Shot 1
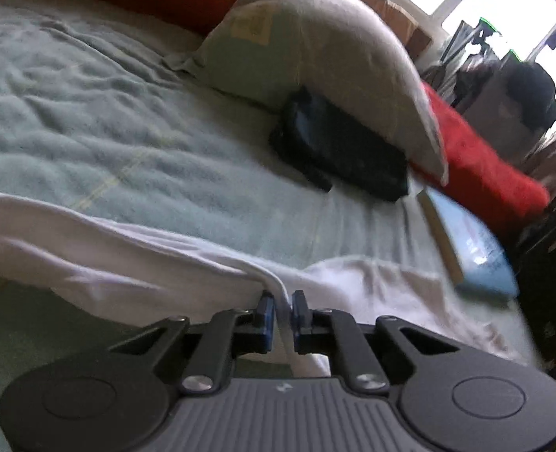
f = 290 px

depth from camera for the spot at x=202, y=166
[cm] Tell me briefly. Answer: Approximately 24.3 centimeters.
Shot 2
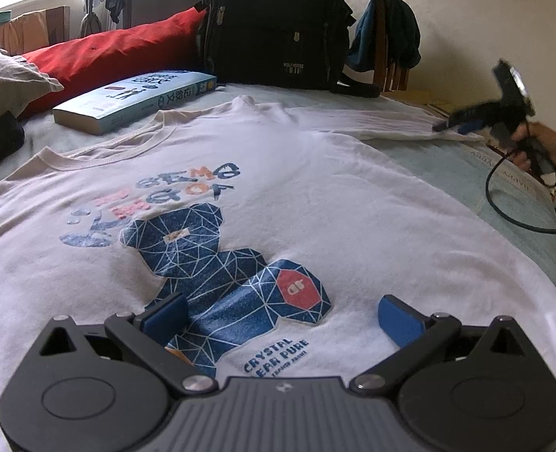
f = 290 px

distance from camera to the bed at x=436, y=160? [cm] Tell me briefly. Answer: Approximately 33.9 centimeters.
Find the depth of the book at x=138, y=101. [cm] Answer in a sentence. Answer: It's about 36.9 centimeters away.
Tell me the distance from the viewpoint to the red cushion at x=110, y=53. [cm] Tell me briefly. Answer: Depth: 50.2 centimeters.
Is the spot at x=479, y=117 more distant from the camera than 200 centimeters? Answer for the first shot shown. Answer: no
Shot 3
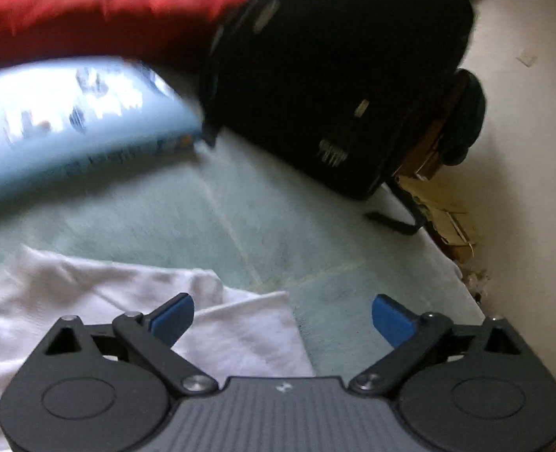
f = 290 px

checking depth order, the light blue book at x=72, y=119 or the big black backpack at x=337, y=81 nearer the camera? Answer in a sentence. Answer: It looks like the light blue book is nearer.
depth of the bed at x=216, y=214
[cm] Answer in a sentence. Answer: It's roughly 24.8 centimeters from the lens.
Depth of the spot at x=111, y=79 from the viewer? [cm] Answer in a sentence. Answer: The camera is 26.0 centimeters from the spot at x=111, y=79.
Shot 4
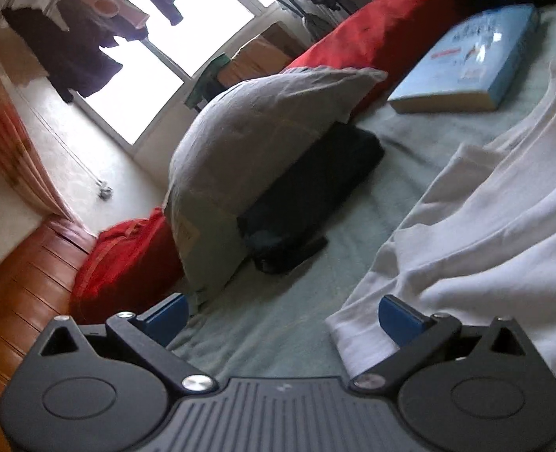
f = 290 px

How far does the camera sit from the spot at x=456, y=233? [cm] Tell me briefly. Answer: 16.4 centimeters from the camera.
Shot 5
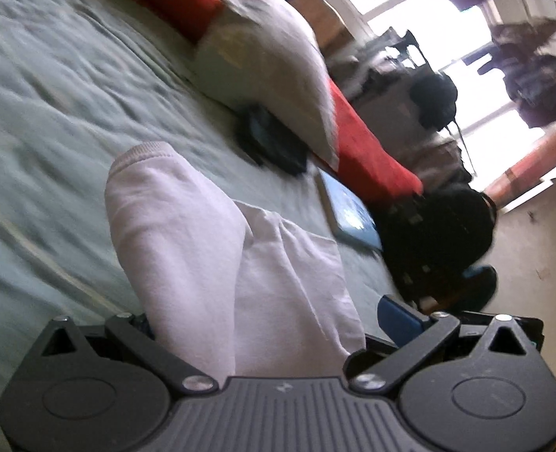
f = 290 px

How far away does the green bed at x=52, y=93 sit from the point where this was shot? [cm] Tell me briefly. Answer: Close to 22.9 centimeters.
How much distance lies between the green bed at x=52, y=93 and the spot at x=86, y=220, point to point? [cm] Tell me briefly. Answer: Roughly 16.4 centimeters in a straight line.
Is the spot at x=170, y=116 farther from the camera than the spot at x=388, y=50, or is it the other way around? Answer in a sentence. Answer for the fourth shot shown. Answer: The spot at x=170, y=116 is further.
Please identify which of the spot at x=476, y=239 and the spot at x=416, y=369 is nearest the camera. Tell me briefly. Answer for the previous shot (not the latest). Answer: The spot at x=416, y=369, by the look of it.
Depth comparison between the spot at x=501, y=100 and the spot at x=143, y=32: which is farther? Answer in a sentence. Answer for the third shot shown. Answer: That would be the spot at x=501, y=100.
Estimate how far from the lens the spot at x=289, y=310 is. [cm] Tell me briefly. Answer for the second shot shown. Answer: Looks like 14.2 centimeters.
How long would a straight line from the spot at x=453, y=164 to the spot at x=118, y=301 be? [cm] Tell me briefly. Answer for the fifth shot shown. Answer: Around 227.6 centimeters.
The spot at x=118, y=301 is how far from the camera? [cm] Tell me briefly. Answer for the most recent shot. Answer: Somewhere near 21.6 centimeters.
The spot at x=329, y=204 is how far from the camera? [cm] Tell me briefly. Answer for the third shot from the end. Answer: 36.7 centimeters.
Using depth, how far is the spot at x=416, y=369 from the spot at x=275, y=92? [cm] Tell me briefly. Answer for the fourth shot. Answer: Estimated: 44.2 centimeters.
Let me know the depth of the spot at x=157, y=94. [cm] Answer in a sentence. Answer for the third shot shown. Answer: It's about 28.4 centimeters away.
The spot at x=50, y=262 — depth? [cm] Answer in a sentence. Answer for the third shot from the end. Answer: I'd say 12.8 centimeters.
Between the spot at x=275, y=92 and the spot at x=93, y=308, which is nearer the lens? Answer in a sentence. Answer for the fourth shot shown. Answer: That would be the spot at x=275, y=92.
